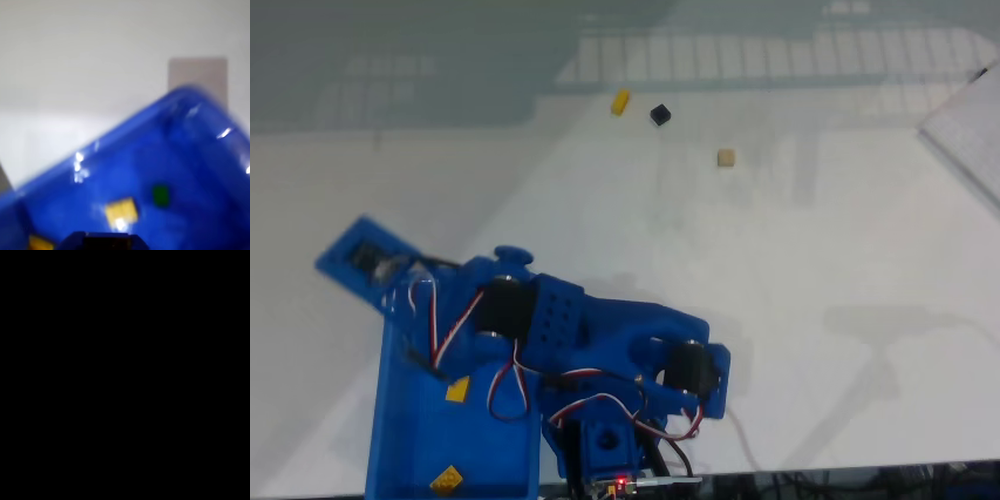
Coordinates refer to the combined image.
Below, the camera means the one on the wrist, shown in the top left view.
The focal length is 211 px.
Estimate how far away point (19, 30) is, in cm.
22.4
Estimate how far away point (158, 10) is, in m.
0.20
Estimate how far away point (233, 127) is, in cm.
11.9
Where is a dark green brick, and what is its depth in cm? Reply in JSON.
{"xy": [160, 194], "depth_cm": 18.0}
